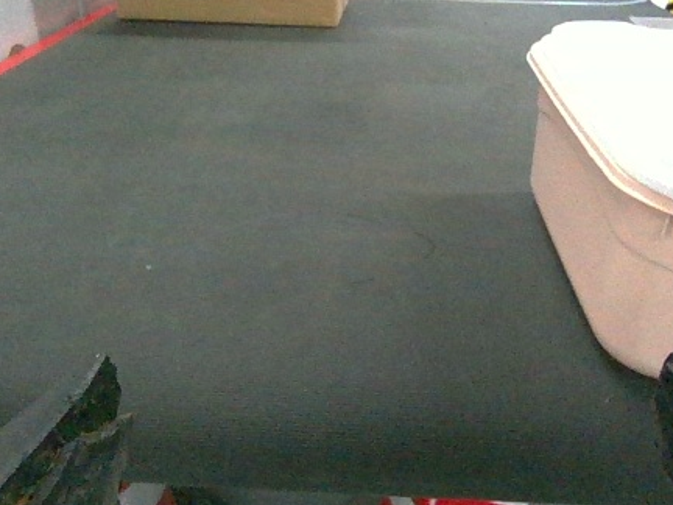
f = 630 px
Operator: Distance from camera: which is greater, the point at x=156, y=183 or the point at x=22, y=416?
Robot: I think the point at x=156, y=183.
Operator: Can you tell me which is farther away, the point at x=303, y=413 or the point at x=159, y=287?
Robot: The point at x=159, y=287 is the more distant one.
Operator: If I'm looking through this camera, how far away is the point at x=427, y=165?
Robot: That's 68.9 cm.
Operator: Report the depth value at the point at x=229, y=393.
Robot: 40.8 cm.
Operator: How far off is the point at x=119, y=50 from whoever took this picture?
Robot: Around 107.9 cm.
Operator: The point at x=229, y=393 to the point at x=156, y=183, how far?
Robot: 31.3 cm or so.
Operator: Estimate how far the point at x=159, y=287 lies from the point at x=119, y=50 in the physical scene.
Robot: Estimated: 73.8 cm.
